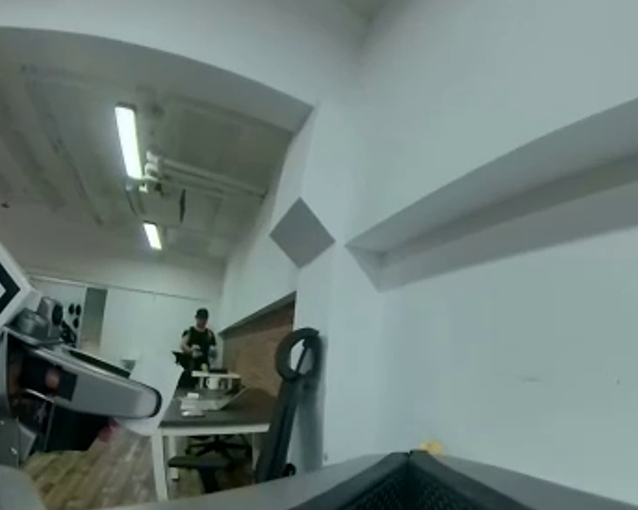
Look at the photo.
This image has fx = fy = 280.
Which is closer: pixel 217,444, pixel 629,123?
Pixel 629,123
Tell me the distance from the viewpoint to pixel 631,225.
311 millimeters
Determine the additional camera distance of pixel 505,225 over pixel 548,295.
146 millimeters
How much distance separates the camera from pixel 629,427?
212 millimeters
